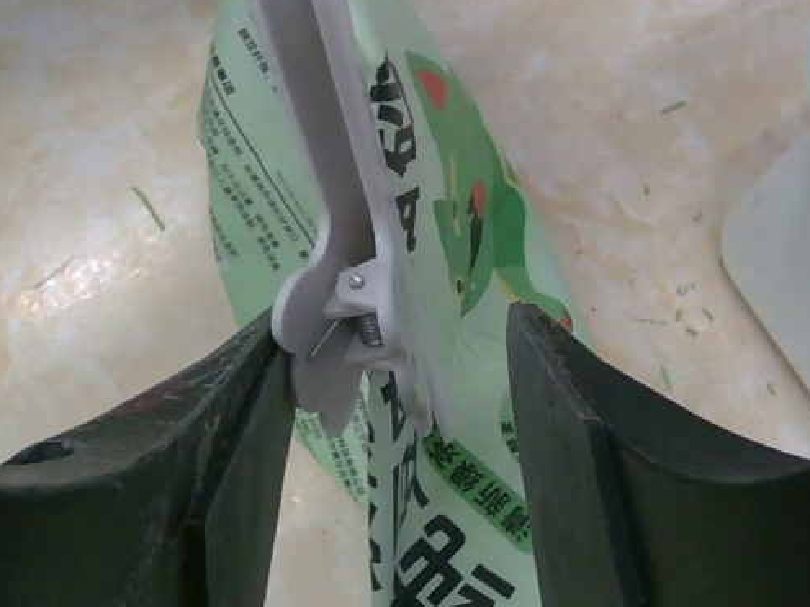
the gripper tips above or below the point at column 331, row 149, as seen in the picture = below
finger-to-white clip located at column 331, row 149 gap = 44 mm
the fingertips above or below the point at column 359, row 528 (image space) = above
